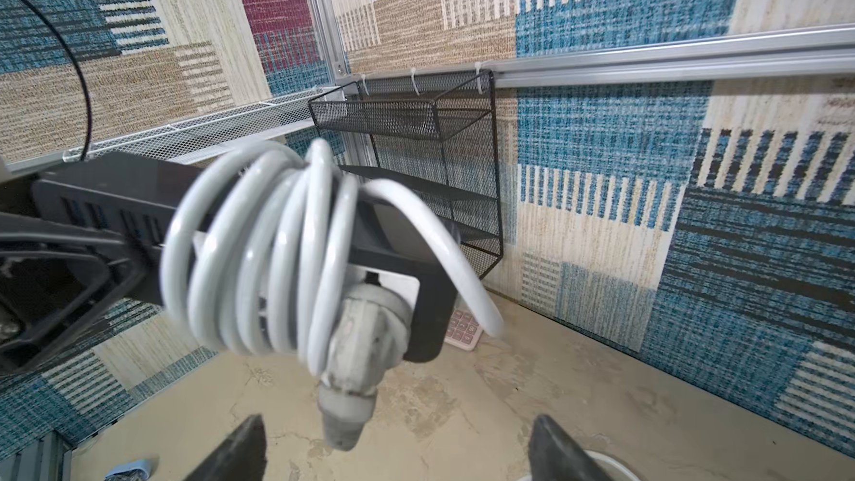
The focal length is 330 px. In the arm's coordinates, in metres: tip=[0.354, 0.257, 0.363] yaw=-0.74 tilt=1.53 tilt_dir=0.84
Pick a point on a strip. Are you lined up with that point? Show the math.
Strip: at (101, 197)
Spot straight below the gripper: below the picture
Error right in the picture ≈ -0.106 m
Error up in the picture ≈ 0.059 m
Picture right, in the arm's axes = (cos(yaw), sin(yaw)) = (cos(-0.74), sin(-0.74)) = (0.738, -0.674)
Picture up, in the arm's axes = (-sin(yaw), cos(yaw)) = (0.674, 0.738)
Move = error right × picture right + error up × picture up = -0.106 × (0.738, -0.674) + 0.059 × (0.674, 0.738) = (-0.038, 0.115) m
Goal = tip + move = (0.354, 0.257) + (-0.038, 0.115) = (0.316, 0.372) m
Length of the move = √((-0.038)² + 0.115²) = 0.121 m
Lined up (within 0.02 m)? 0.121 ≥ 0.02, so no
